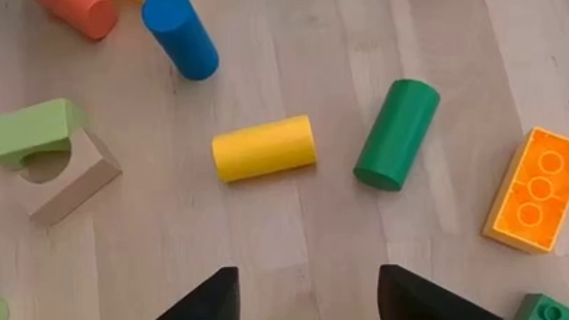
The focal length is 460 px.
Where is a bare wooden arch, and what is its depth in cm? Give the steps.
Pixel: (81, 178)
Edges: (24, 206), (105, 147)
Size in the image = sqrt((105 - 24)^2 + (206 - 147)^2) = 100 px
Physical size ≈ 6.4 cm
Distance = focal length * physical size / size in the image = 460 * 6.4 / 100 = 29.4 cm
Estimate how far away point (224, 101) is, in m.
0.312
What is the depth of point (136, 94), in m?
0.323
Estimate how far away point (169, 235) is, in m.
0.300
